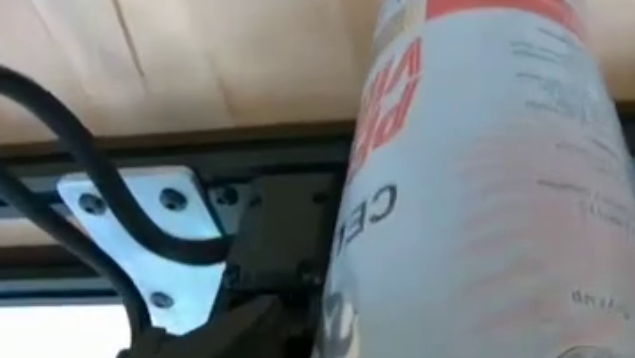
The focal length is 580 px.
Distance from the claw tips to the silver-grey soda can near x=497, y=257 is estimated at 3.9 cm.
